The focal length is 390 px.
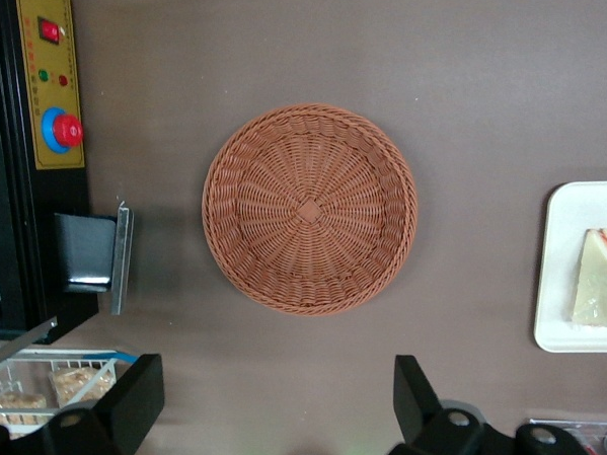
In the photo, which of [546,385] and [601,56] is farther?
[546,385]

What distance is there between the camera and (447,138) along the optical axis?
55.0 centimetres

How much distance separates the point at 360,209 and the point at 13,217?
43.8 cm

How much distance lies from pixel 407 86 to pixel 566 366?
0.51m

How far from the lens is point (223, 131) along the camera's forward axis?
57.4cm

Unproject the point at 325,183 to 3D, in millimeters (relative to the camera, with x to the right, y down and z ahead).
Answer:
(32, -62, 562)

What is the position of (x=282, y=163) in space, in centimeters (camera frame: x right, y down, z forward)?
(-3.0, -9.1, 56.2)

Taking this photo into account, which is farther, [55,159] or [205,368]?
[205,368]

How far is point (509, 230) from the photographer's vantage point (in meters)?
0.57

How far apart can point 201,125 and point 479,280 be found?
0.48 meters

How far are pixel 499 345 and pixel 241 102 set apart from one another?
21.39 inches

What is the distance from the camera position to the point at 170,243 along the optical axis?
0.62m

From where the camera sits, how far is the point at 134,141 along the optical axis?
58.8 centimetres

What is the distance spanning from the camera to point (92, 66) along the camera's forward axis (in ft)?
1.87

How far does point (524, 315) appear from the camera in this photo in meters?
0.60

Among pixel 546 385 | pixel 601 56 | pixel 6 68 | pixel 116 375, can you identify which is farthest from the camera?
pixel 116 375

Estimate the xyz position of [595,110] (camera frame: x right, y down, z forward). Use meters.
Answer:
(0.397, -0.158, 0.526)

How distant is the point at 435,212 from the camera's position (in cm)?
57.5

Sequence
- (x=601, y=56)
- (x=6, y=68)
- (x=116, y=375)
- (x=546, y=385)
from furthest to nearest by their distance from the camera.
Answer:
(x=116, y=375) > (x=546, y=385) > (x=601, y=56) > (x=6, y=68)

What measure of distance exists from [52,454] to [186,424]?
0.69m

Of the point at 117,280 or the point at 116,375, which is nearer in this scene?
the point at 117,280

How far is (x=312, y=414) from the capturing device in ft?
2.20

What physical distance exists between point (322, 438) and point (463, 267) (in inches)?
15.14
